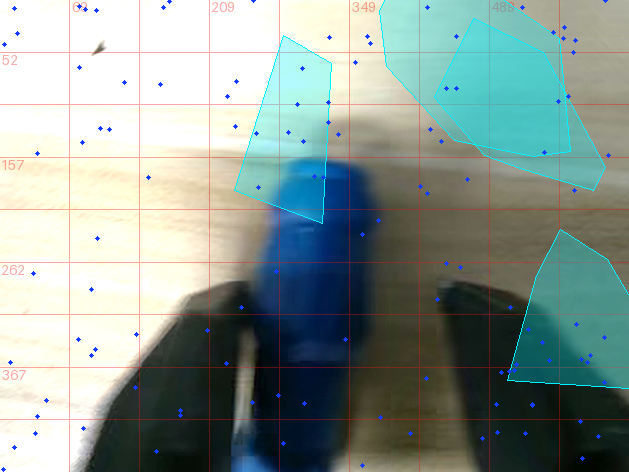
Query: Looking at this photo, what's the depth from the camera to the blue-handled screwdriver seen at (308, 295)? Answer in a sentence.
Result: The estimated depth of the blue-handled screwdriver seen at (308, 295) from the camera is 100 millimeters.
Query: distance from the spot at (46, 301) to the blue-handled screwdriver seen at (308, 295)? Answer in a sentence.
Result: Going straight from the spot at (46, 301) to the blue-handled screwdriver seen at (308, 295) covers 56 millimeters.
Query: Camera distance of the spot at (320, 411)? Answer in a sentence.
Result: The spot at (320, 411) appears at a camera distance of 98 millimeters.
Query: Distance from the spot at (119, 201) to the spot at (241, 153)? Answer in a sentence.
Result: The Euclidean distance from the spot at (241, 153) to the spot at (119, 201) measures 27 millimeters.
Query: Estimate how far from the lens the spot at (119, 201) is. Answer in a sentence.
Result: The z-distance from the camera to the spot at (119, 201) is 115 millimeters.
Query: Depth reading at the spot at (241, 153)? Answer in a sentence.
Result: Looking through the camera, the spot at (241, 153) is about 115 millimeters away.
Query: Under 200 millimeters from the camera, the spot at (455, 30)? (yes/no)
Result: yes
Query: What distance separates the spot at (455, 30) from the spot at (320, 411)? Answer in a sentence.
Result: Between the spot at (455, 30) and the spot at (320, 411), the distance is 80 millimeters.
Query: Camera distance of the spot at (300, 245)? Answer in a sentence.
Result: As far as I can tell, the spot at (300, 245) is 104 millimeters from the camera.
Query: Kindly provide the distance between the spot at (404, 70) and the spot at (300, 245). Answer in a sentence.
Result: distance from the spot at (404, 70) to the spot at (300, 245) is roughly 43 millimeters
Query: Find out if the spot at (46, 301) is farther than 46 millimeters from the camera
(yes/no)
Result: yes
